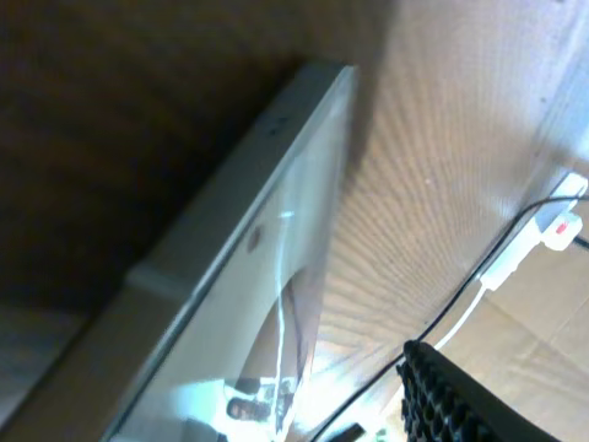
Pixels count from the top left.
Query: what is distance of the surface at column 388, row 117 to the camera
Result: About 10.5 cm.
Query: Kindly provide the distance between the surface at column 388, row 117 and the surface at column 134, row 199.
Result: About 6.9 cm.
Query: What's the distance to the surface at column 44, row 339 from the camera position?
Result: About 6.8 cm.
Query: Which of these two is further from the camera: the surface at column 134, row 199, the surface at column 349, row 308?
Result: The surface at column 349, row 308.
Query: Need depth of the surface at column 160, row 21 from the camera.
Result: About 5.0 cm.
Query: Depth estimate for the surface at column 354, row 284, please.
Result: About 17.4 cm.
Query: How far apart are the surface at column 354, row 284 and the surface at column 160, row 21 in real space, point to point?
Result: About 14.2 cm.
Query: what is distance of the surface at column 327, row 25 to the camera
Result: About 6.9 cm.
